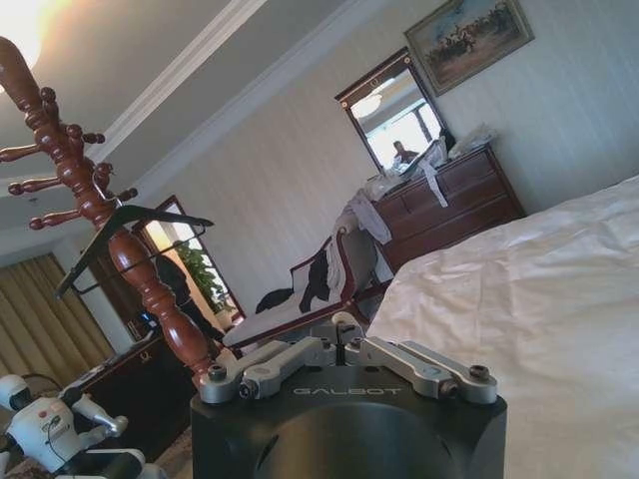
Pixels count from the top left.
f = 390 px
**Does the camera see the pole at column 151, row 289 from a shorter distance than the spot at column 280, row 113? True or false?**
true

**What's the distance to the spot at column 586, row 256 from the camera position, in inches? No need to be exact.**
40 inches

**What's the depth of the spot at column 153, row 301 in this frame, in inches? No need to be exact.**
38 inches

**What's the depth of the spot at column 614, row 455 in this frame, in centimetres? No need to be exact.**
50 centimetres

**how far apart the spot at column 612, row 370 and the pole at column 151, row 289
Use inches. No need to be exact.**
37 inches

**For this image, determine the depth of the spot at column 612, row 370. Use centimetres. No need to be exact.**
62 centimetres

